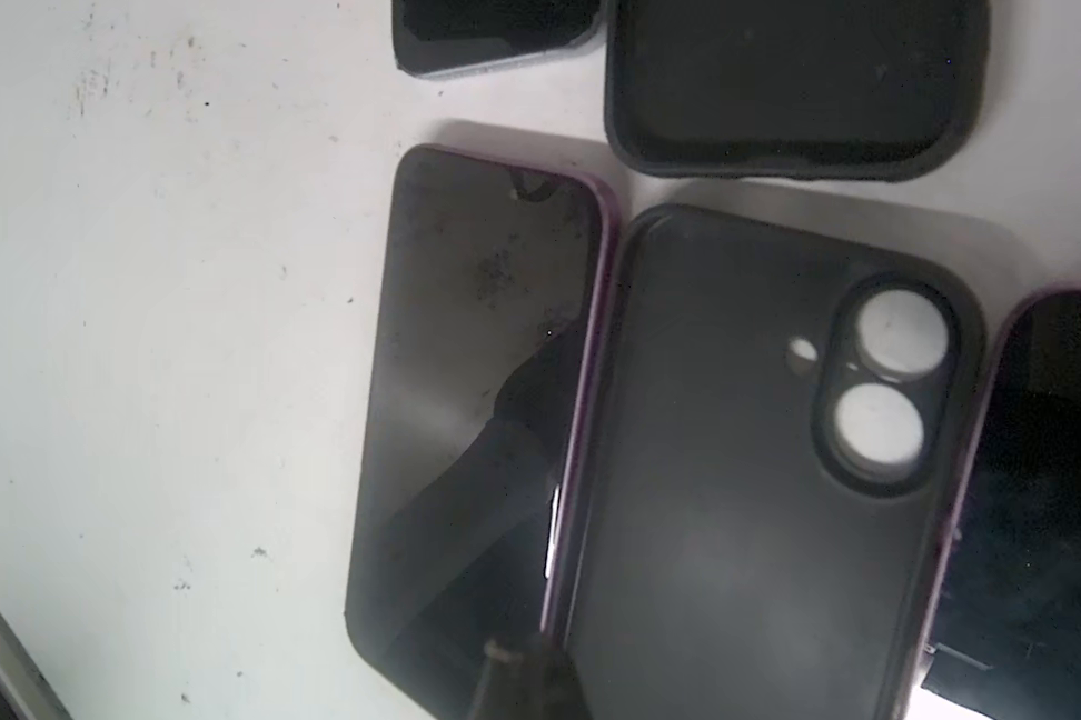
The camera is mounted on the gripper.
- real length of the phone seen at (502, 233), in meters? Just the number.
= 0.146
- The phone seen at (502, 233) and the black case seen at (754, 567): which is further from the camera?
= phone
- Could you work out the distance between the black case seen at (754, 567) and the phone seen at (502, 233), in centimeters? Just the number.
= 9.2
